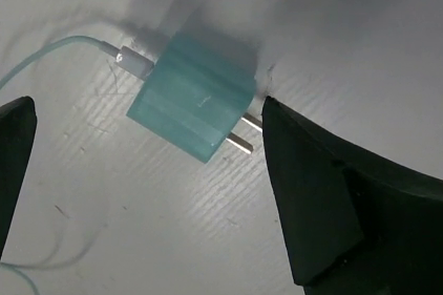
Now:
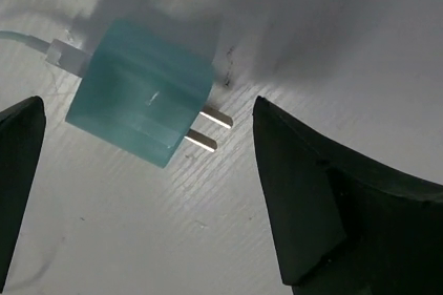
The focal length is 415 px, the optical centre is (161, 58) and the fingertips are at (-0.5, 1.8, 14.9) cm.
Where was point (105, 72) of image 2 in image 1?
[164, 77]
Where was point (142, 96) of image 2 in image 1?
[194, 100]
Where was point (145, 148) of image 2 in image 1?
[191, 144]
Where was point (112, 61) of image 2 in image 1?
[171, 68]
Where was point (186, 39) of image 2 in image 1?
[233, 55]
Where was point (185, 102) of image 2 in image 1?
[229, 108]
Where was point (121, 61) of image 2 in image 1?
[178, 68]
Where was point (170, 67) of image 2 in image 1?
[219, 77]
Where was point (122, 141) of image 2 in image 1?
[172, 136]
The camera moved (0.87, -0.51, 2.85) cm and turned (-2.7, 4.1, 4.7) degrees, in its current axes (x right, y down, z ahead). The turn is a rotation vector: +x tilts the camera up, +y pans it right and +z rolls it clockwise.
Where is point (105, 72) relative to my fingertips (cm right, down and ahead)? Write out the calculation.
In image 1: (164, 77)
Lens distortion: small
Corrected for the turn = (164, 77) rotated by (2.7, -4.1, -4.7) degrees = (135, 58)
Shift in x = 135 - 105 = 30 px
Pixels from centre = 135 - 161 = -26 px
Depth = (focal length * move right - pixels from centre * move ahead) / shift = (415 * 0.87 - (-26) * 2.85) / 30 = (361.05 - (-74.1)) / 30 = 435.15 / 30 = 14.5 cm
Right of the camera = (x - centre x) * depth / focal length = (105 - 161) * 14.5 / 415 = -2.0 cm
Down from the camera = (y - centre y) * depth / focal length = (72 - 58) * 14.5 / 415 = 0.5 cm
Offset = (right, down, depth) - fingertips = (-2.0, 0.5, 14.5) - (-0.5, 1.8, 14.9) = (-1.5, -1.3, -0.4) cm
Between the fingers? maybe
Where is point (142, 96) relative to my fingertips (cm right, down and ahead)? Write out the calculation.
In image 1: (194, 100)
Lens distortion: small
Corrected for the turn = (194, 100) rotated by (2.7, -4.1, -4.7) degrees = (167, 79)
Shift in x = 167 - 142 = 25 px
Pixels from centre = 167 - 161 = 6 px
Depth = (focal length * move right - pixels from centre * move ahead) / shift = (415 * 0.87 - 6 * 2.85) / 25 = (361.05 - 17.1) / 25 = 343.95 / 25 = 13.8 cm
Right of the camera = (x - centre x) * depth / focal length = (142 - 161) * 13.8 / 415 = -0.6 cm
Down from the camera = (y - centre y) * depth / focal length = (96 - 58) * 13.8 / 415 = 1.3 cm
Offset = (right, down, depth) - fingertips = (-0.6, 1.3, 13.8) - (-0.5, 1.8, 14.9) = (-0.1, -0.5, -1.1) cm
Between the fingers? maybe
